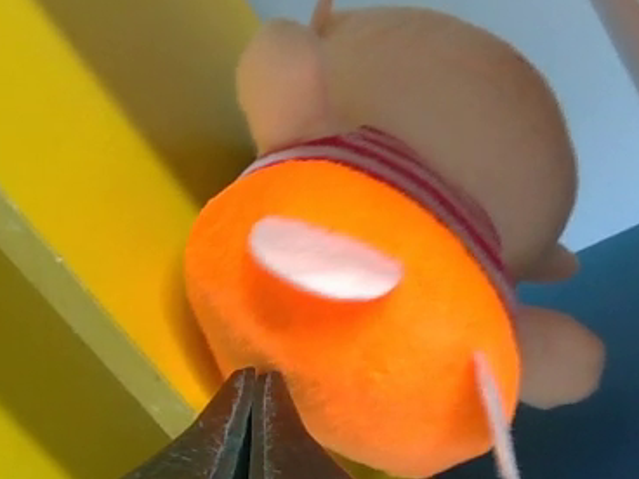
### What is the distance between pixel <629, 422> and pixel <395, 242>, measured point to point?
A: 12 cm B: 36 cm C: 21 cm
A

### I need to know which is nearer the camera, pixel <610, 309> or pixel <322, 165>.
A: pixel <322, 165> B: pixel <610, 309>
A

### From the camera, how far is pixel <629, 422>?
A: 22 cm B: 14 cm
A

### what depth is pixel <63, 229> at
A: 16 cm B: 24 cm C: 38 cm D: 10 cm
A

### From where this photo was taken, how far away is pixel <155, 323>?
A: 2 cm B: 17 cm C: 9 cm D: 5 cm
B

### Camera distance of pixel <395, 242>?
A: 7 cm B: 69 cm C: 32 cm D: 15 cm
D

